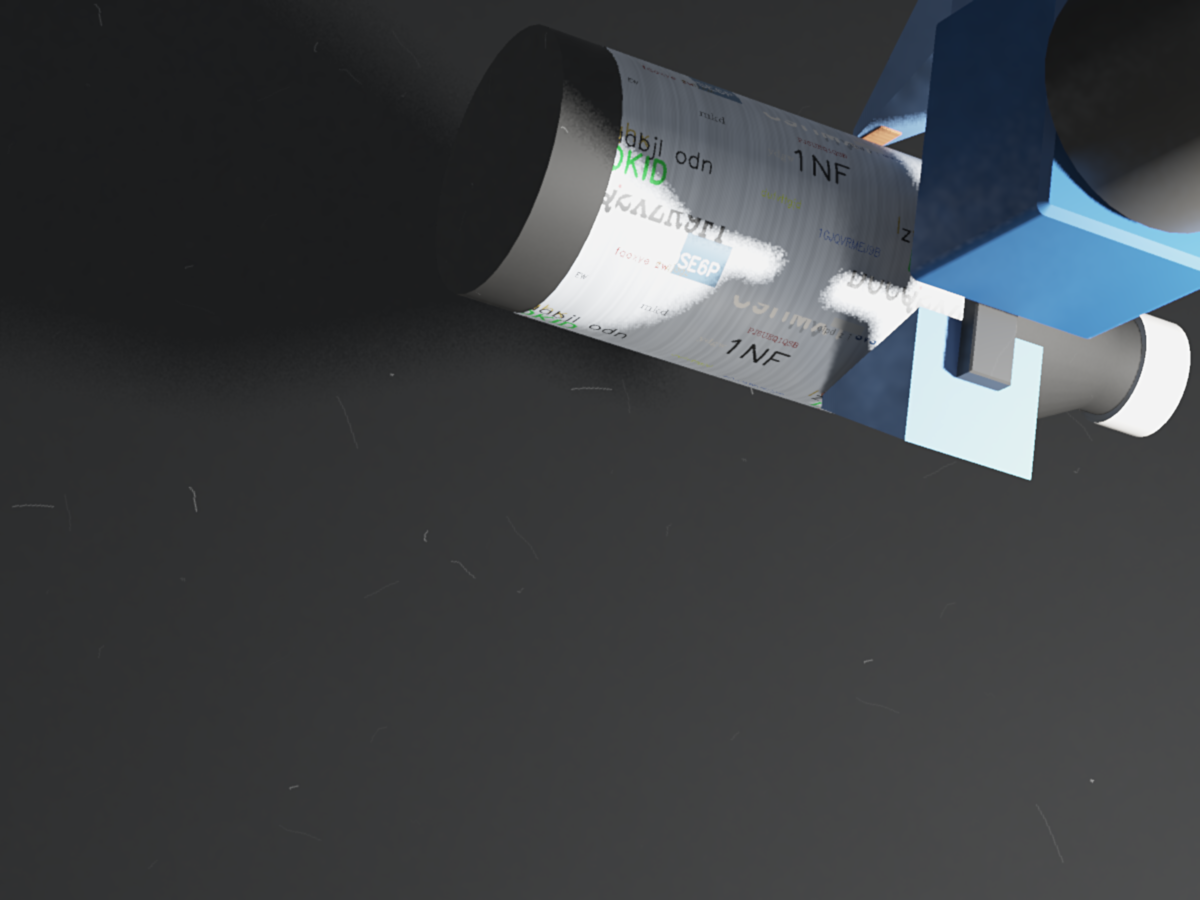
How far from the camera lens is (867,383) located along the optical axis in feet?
2.37

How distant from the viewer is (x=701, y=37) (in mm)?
1100

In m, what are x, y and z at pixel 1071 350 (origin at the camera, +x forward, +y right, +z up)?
(0.770, 0.114, 0.024)

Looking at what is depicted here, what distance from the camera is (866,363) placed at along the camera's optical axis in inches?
28.59

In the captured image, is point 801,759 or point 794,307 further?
point 801,759

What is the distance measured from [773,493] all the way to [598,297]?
0.32 m

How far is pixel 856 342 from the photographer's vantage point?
74.3 cm

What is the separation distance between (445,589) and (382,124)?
17.0 centimetres

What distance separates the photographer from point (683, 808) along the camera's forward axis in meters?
0.99

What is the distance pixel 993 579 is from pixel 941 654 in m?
0.03

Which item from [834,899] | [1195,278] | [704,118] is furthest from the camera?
[834,899]

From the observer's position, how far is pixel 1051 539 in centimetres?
102.9

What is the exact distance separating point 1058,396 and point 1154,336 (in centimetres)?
3.3

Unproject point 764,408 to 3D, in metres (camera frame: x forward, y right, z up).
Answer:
(1.046, 0.054, 0.014)

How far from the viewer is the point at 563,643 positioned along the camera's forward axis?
101.4 cm

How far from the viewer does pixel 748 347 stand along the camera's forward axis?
29.13 inches

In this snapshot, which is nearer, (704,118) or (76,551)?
(704,118)

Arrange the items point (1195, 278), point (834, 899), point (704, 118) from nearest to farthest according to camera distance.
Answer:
1. point (1195, 278)
2. point (704, 118)
3. point (834, 899)

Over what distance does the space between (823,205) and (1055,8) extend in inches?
3.55

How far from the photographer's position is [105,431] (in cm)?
104.2

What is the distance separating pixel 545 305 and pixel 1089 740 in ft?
1.13

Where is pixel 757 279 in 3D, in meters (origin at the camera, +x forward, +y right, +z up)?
(0.728, 0.036, 0.039)
